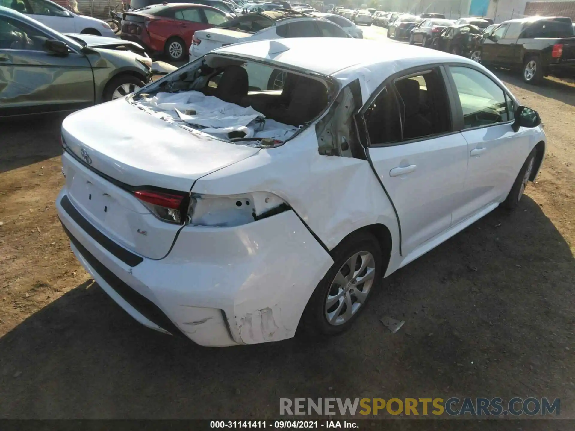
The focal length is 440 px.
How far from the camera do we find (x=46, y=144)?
5574mm

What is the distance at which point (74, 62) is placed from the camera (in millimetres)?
5750

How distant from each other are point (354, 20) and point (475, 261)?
152 feet

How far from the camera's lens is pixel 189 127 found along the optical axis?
7.98 feet

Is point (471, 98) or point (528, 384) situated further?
point (471, 98)

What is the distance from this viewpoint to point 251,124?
2.61 meters

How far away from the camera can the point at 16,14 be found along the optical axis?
17.9 ft

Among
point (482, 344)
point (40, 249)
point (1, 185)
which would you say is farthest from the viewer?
point (1, 185)

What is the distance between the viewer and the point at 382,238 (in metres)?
2.71

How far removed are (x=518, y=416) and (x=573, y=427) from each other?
263 mm

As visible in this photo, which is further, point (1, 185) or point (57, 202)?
point (1, 185)

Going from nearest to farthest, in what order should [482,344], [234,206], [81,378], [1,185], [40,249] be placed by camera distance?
[234,206], [81,378], [482,344], [40,249], [1,185]

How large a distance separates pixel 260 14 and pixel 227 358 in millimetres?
9313

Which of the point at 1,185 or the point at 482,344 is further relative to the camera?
the point at 1,185

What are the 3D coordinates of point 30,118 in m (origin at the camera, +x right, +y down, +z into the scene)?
(-3.32, -1.26, 5.65)

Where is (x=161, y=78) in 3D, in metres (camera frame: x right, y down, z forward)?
(-0.97, -1.06, 3.38)

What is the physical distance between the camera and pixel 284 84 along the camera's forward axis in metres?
3.33

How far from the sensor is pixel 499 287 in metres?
3.33

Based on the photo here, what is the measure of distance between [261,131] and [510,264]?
2.45 m

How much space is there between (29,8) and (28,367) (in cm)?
1054

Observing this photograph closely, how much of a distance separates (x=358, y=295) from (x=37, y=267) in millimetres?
2315

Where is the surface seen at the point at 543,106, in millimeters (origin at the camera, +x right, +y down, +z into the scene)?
(5524, -2354, 9414)

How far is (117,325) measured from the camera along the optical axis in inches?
106
